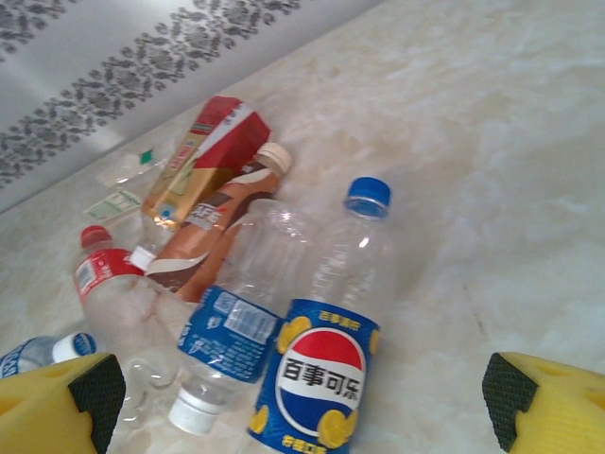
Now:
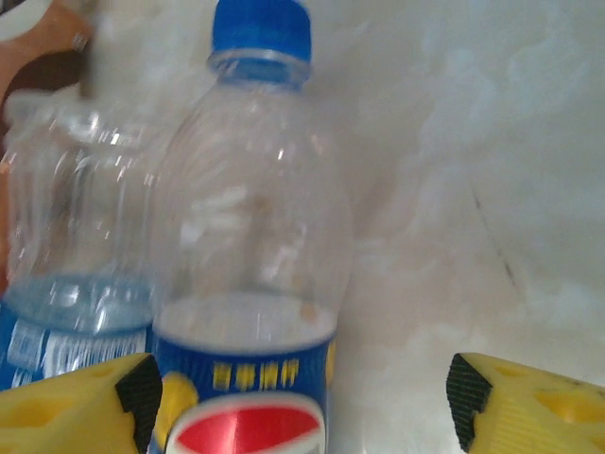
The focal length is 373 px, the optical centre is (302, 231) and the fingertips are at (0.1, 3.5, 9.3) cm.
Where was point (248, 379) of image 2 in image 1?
[335, 321]
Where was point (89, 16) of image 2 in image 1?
[280, 181]
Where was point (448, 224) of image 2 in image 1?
[449, 297]
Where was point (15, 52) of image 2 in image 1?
[249, 188]
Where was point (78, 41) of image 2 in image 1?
[273, 189]
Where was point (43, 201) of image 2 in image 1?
[253, 246]
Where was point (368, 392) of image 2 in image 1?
[390, 392]
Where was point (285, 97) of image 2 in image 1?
[375, 223]
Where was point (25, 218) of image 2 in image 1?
[241, 252]
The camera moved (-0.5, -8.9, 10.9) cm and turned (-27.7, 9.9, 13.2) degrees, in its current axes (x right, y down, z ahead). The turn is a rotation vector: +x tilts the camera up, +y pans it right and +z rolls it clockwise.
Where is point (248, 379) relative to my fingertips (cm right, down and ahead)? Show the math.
In image 1: (335, 321)
Lens distortion: small
Corrected for the turn = (335, 321) rotated by (27.7, -9.9, -13.2) degrees = (268, 136)
Parallax in y = 136 - 379 = -243 px
Pixels from centre = 136 - 231 = -95 px
Depth = (focal length * move down - pixels from centre * move ahead) / parallax = (373 * (-8.9) - (-95) * 10.9) / (-243) = (-3319.7 - (-1035.5)) / (-243) = -2284.2 / (-243) = 9.4 cm
Right of the camera = (x - centre x) * depth / focal length = (248 - 302) * 9.4 / 373 = -1.4 cm
Down from the camera = (y - centre y) * depth / focal length = (379 - 231) * 9.4 / 373 = 3.7 cm
From the fingertips = (right, down, depth) - fingertips = (-1.4, 3.7, 9.4) - (0.1, 3.5, 9.3) = (-1.5, 0.2, 0.1) cm
If I closed now, would that point be between the fingertips? yes
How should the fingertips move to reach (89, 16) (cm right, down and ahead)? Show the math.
In image 1: (280, 181)
Lens distortion: small
Corrected for the turn = (280, 181) rotated by (27.7, -9.9, -13.2) degrees = (163, -20)
Parallax in x = 163 - 89 = 74 px
Pixels from centre = 163 - 302 = -139 px
Depth = (focal length * move right - pixels from centre * move ahead) / parallax = (373 * (-0.5) - (-139) * 10.9) / 74 = (-186.5 - (-1515.1)) / 74 = 1328.6 / 74 = 18.0 cm
Right of the camera: about -10.4 cm
Down from the camera: about -10.5 cm
From the fingertips = (right, down, depth) - fingertips = (-10.4, -10.5, 18.0) - (0.1, 3.5, 9.3) = (-10.5, -14.0, 8.7) cm
If I closed now, would that point be between the fingertips? no
